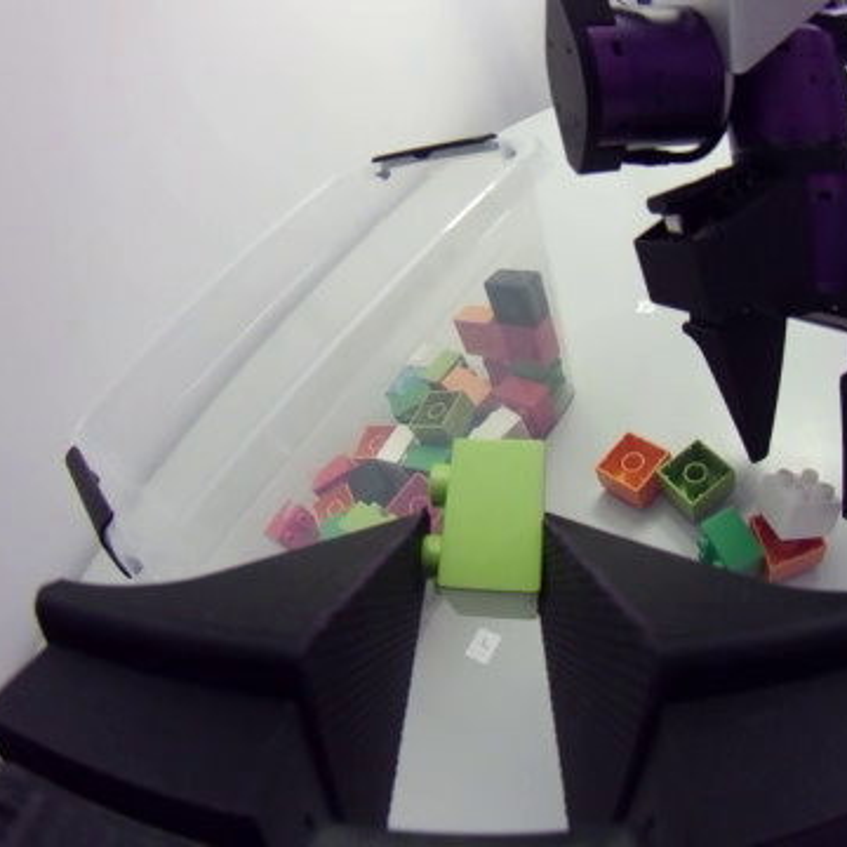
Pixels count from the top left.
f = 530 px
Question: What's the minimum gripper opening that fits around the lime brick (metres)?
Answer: The lime brick: about 0.020m.

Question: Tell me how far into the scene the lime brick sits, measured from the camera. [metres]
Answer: Around 0.099m.

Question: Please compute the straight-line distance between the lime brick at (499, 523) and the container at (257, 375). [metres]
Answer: Estimated: 0.286m.

